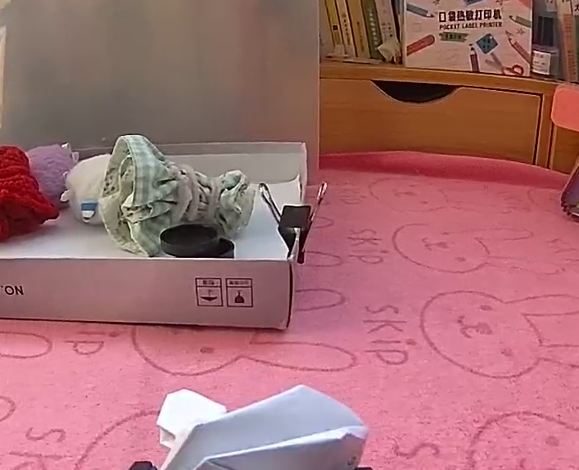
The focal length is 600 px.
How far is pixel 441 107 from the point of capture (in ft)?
1.71

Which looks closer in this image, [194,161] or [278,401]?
[278,401]

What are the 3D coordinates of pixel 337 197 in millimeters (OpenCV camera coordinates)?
(36, -29, 462)

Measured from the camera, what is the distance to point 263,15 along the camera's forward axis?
19.30 inches

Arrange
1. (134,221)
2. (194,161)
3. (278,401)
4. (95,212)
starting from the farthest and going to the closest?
1. (194,161)
2. (95,212)
3. (134,221)
4. (278,401)

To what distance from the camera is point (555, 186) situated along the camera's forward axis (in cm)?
49.9

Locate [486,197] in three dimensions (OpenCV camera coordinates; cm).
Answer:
(15.6, -3.3, 47.1)

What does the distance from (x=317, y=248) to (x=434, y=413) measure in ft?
0.53

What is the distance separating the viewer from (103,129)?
1.684ft

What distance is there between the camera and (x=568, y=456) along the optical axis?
0.657 ft

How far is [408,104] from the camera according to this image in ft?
1.72

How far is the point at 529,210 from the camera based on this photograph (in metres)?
0.45

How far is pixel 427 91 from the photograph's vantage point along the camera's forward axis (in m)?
0.52

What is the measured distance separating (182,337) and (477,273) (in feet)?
0.57

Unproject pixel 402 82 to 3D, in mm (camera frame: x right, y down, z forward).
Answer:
(100, -137, 524)

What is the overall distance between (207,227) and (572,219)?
0.920 feet

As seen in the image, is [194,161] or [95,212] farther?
[194,161]

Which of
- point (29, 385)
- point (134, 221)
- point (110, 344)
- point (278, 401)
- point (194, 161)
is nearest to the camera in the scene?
point (278, 401)

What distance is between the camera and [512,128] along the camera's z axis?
521mm

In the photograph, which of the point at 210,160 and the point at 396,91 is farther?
the point at 396,91

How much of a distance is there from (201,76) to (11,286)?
0.930 ft

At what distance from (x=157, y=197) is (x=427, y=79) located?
0.939ft

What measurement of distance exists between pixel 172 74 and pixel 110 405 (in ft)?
1.14
